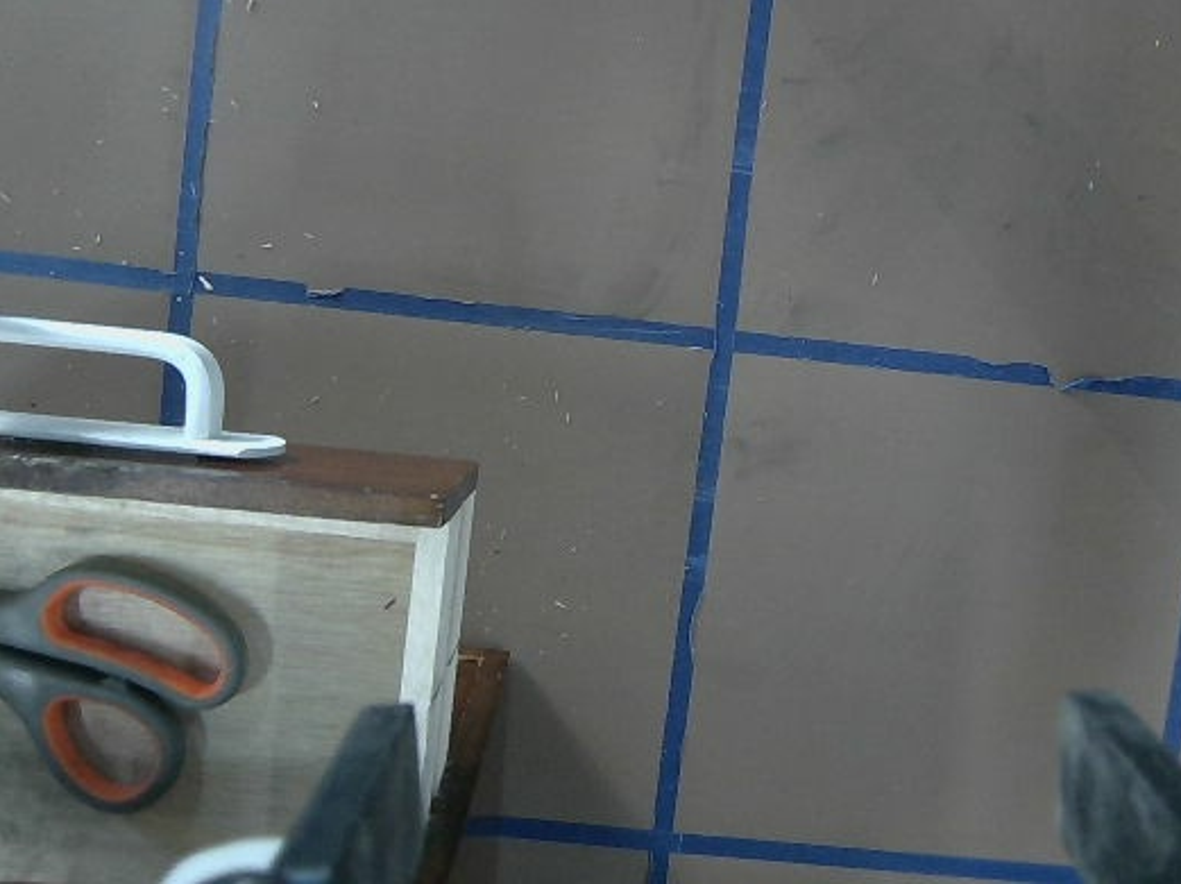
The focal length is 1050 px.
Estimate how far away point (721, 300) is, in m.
0.481
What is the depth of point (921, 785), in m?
0.499
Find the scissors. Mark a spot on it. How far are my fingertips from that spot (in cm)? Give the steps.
Where the fingertips would meet: pixel (731, 722), depth ≈ 16.0 cm
Scissors: pixel (112, 647), depth ≈ 35.1 cm
Forward = object depth − fingertip depth = 35.1 − 16.0 = 19.1 cm
Right of the fingertips ≈ -19.2 cm
Down from the fingertips ≈ 4.4 cm
Total distance = √(forward² + right² + down²) = √(19.1² + (-19.2)² + 4.4²) = 27.4 cm
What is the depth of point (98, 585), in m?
0.352
